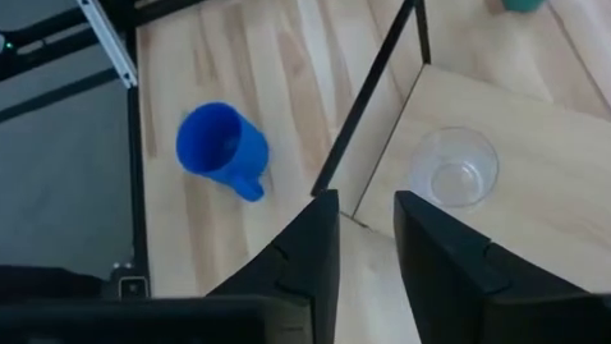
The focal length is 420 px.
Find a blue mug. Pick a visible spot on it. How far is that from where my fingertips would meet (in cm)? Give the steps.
Where the fingertips would meet: at (377, 207), depth ≈ 10.9 cm
Blue mug: at (220, 143), depth ≈ 53.3 cm
Forward = object depth - fingertip depth = 53.3 - 10.9 = 42.4 cm
Right of the fingertips ≈ -16.0 cm
Down from the fingertips ≈ -0.9 cm
Straight-line distance = sqrt(forward^2 + right^2 + down^2) = sqrt(42.4^2 + (-16.0)^2 + (-0.9)^2) = 45.3 cm
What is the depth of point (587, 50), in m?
0.49
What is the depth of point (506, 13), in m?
0.53
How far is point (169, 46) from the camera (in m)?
0.65
